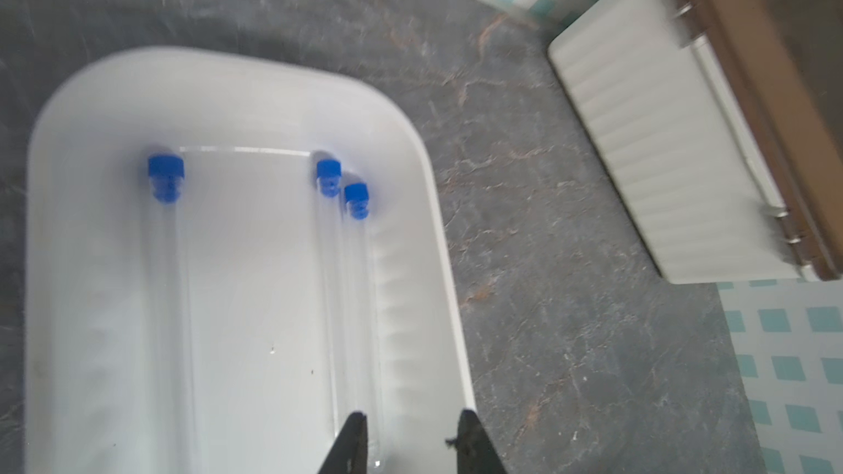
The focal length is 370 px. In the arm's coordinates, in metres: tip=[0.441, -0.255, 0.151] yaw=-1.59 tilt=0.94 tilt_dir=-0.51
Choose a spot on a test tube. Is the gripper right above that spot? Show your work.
Test tube: at (170, 310)
Spot straight below the gripper: (278, 393)
Error right in the image ≈ -0.056 m
Error up in the image ≈ 0.037 m
Image right, in the arm's axes = (cos(yaw), sin(yaw)) = (cos(-1.59), sin(-1.59)) = (-0.019, -1.000)
Image up, in the arm's axes = (-sin(yaw), cos(yaw)) = (1.000, -0.019)
Move = error right × image right + error up × image up = -0.056 × (-0.019, -1.000) + 0.037 × (1.000, -0.019) = (0.038, 0.055) m
Target = tip + move = (0.441, -0.255) + (0.038, 0.055) = (0.479, -0.200) m
Length of the move = √(0.038² + 0.055²) = 0.067 m
Lined up (within 0.02 m)? 0.067 ≥ 0.02, so no
